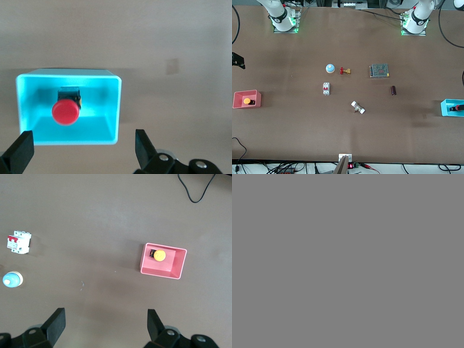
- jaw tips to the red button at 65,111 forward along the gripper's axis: 8 cm.
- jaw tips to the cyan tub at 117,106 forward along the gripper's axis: 10 cm.
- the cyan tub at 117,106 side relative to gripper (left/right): Right.
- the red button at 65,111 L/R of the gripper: Left.
